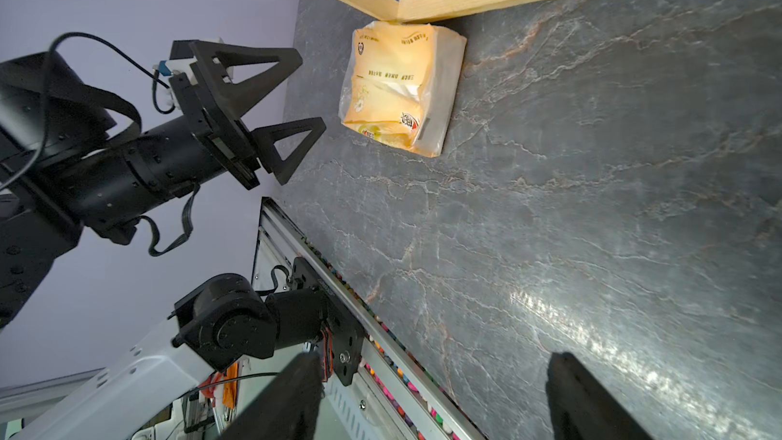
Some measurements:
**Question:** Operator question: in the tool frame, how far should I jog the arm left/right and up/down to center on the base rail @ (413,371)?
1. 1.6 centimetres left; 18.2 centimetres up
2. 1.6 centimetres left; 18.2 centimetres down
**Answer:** 2

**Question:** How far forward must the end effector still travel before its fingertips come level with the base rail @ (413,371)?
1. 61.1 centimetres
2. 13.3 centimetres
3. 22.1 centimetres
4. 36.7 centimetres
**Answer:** 2

